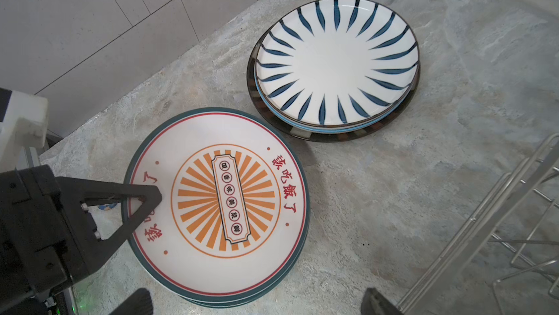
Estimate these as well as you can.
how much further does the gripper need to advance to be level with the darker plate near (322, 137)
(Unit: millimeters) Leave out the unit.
203
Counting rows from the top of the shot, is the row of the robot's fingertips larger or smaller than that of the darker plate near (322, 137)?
larger
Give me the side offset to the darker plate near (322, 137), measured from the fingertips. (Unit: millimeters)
right by 85
